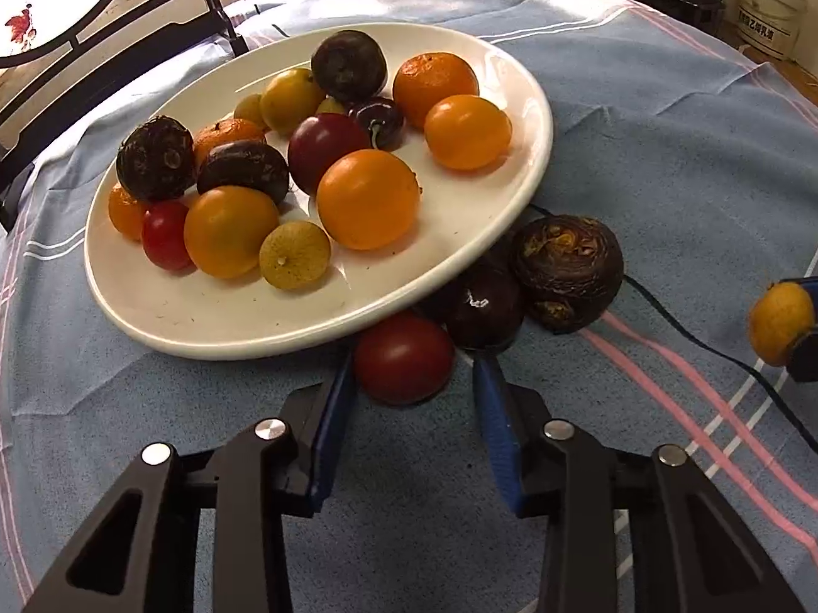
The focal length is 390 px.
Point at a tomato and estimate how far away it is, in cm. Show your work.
Location: (405, 355)
Opposite edges: (360, 385), (447, 336)
Size in pixels = sqrt((447 - 360)^2 + (385 - 336)^2) = 100 px
Real size ≈ 3.1 cm
Distance = focal length * real size / size in pixels = 390 * 3.1 / 100 = 12.1 cm
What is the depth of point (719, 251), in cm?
14.1
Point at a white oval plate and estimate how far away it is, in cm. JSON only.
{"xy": [199, 315], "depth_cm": 14.2}
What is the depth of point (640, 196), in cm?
16.7
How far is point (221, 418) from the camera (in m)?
0.13
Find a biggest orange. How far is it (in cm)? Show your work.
Location: (367, 193)
Opposite edges: (321, 222), (414, 175)
Size in pixels = sqrt((414 - 321)^2 + (222 - 175)^2) = 104 px
Real size ≈ 3.9 cm
Distance = focal length * real size / size in pixels = 390 * 3.9 / 104 = 14.6 cm
